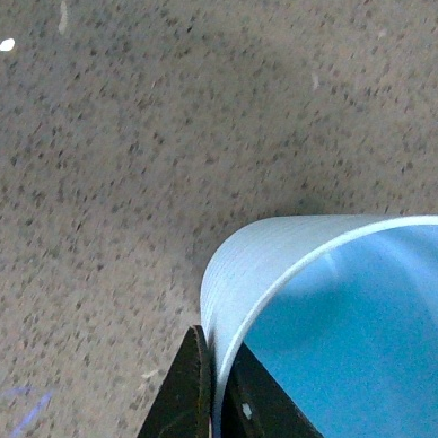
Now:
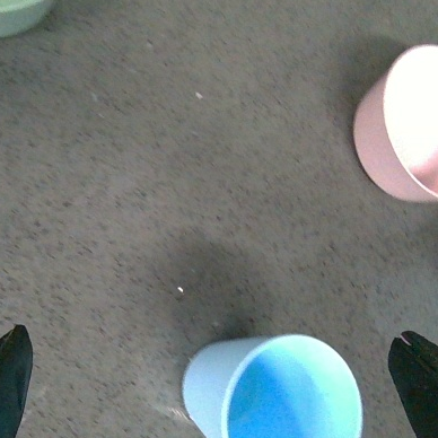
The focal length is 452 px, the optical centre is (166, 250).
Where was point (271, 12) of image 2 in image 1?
out of view
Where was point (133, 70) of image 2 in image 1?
[379, 31]
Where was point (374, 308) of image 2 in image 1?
out of view
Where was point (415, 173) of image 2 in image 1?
out of view
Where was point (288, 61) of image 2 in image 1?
out of view
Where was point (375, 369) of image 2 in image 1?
out of view
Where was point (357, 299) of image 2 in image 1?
out of view
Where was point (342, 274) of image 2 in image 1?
out of view
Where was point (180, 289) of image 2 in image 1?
hidden
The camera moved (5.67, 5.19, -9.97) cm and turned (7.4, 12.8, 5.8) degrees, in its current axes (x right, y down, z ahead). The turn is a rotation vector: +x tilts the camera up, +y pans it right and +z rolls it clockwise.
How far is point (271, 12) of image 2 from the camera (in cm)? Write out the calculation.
Same point in image 1: out of view, so can't triangulate
Estimated depth ≈ 35.0 cm
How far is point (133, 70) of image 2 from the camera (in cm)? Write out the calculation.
Same point in image 1: (379, 31)
Lens distortion: small
With the camera's turn undone = (379, 31) rotated by (-7.4, -12.8, -5.8) degrees = (241, 98)
Shift in x = 241 - 133 = 108 px
Pixels from centre = 241 - 166 = 75 px
Depth = (focal length * move right - pixels from centre * move ahead) / shift = (452 * 5.67 - 75 * (-9.97)) / 108 = (2562.84 - (-747.75)) / 108 = 3310.59 / 108 = 30.7 cm
